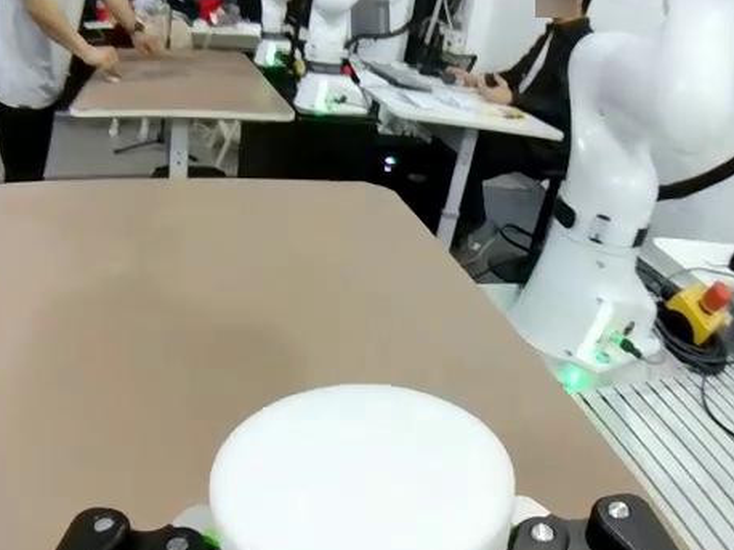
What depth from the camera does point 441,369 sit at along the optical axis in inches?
16.37

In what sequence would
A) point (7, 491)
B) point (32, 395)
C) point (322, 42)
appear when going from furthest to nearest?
point (322, 42), point (32, 395), point (7, 491)

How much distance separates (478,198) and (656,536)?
8.270 feet

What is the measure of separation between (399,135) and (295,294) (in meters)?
2.15

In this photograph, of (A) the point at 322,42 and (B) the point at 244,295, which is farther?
(A) the point at 322,42

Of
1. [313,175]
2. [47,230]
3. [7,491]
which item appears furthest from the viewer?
[313,175]

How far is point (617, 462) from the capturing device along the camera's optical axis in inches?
13.73

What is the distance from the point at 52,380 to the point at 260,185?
395 mm

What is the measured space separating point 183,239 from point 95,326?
0.16 metres

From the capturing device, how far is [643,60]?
0.51 m

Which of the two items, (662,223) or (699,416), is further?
(662,223)

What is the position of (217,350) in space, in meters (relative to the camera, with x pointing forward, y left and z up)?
(0.397, 0.105, -0.052)

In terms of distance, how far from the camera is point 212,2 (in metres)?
3.37

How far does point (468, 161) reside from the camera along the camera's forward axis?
1812mm

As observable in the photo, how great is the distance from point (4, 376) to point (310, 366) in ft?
0.70

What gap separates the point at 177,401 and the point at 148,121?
3780mm

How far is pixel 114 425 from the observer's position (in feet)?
1.04

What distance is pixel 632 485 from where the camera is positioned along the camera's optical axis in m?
0.33

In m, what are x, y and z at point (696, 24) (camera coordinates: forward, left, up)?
(0.475, -0.325, 0.251)

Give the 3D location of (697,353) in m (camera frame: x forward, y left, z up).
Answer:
(0.725, -0.469, -0.106)

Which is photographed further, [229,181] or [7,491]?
[229,181]

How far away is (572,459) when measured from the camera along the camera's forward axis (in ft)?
1.15

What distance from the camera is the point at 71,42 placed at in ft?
4.59
